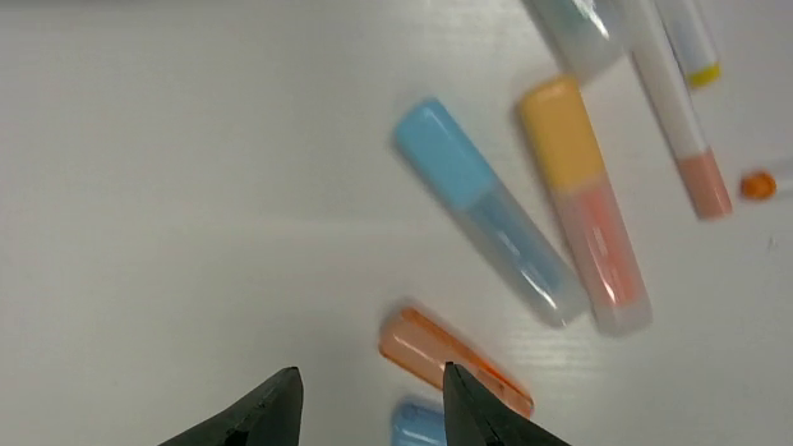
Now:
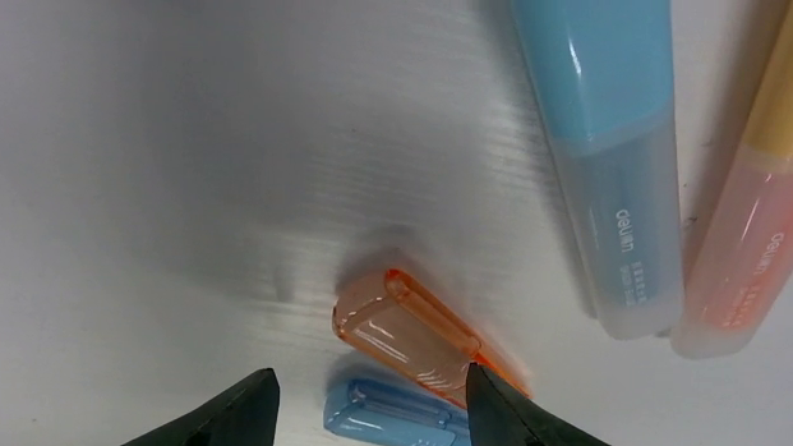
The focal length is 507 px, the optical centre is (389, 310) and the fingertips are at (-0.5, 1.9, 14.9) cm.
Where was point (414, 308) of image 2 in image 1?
[421, 325]
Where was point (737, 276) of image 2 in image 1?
[597, 261]
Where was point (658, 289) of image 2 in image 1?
[558, 281]
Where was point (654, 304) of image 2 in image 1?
[563, 294]
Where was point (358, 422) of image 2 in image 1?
[410, 434]
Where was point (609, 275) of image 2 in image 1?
[519, 276]
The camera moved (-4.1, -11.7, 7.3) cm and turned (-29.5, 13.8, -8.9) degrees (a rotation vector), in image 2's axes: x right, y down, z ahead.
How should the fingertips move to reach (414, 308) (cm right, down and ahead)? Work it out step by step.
Match in image 1: (421, 325)
Lens distortion: small
Without the rotation = (421, 325) rotated by (29.5, -13.8, 8.9) degrees = (311, 36)
Disparity in y = 36 - 308 = -272 px
Pixels from centre = 36 - 310 = -274 px
Depth = (focal length · move down - pixels from centre · move ahead) / disparity = (507 · (-11.7) - (-274) · 7.3) / (-272) = (-5931.9 - (-2000.2)) / (-272) = -3931.7 / (-272) = 14.5 cm
Right of the camera = (x - centre x) · depth / focal length = (414 - 389) · 14.5 / 507 = 0.7 cm
Down from the camera = (y - centre y) · depth / focal length = (308 - 310) · 14.5 / 507 = -0.1 cm
From the fingertips = (right, down, depth) - fingertips = (0.7, -0.1, 14.5) - (-0.5, 1.9, 14.9) = (1.2, -2.0, -0.4) cm
Between the fingers? maybe
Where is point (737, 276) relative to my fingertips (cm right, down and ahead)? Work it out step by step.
Match in image 1: (597, 261)
Lens distortion: small
Without the rotation = (597, 261) rotated by (29.5, -13.8, 8.9) degrees = (515, 2)
Disparity in y = 2 - 276 = -274 px
Pixels from centre = 2 - 310 = -308 px
Depth = (focal length · move down - pixels from centre · move ahead) / disparity = (507 · (-11.7) - (-308) · 7.3) / (-274) = (-5931.9 - (-2248.4)) / (-274) = -3683.5 / (-274) = 13.4 cm
Right of the camera = (x - centre x) · depth / focal length = (737 - 389) · 13.4 / 507 = 9.2 cm
Down from the camera = (y - centre y) · depth / focal length = (276 - 310) · 13.4 / 507 = -0.9 cm
From the fingertips = (right, down, depth) - fingertips = (9.2, -0.9, 13.4) - (-0.5, 1.9, 14.9) = (9.7, -2.8, -1.5) cm
Between the fingers? no
